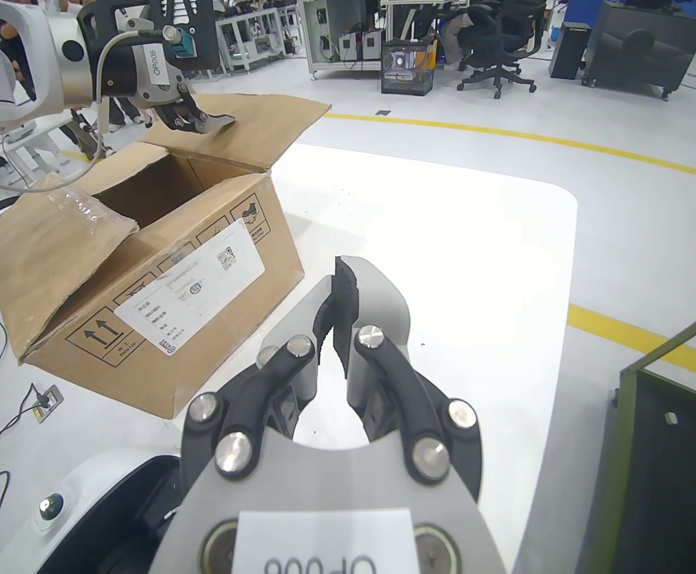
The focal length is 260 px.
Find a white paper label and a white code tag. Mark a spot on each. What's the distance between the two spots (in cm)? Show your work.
White paper label: at (191, 283), depth ≈ 23.5 cm
White code tag: at (154, 62), depth ≈ 23.0 cm
Gap across the image ≈ 21.3 cm
Depth gap = 23.5 - 23.0 = 0.5 cm
Total distance = √(gap across the image² + depth gap²) = √(21.3² + 0.5²) = 21.3 cm
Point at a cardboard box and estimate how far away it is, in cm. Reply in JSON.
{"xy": [147, 380], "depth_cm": 23.6}
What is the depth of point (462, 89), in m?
2.387
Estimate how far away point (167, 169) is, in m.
0.381
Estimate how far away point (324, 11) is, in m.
2.711
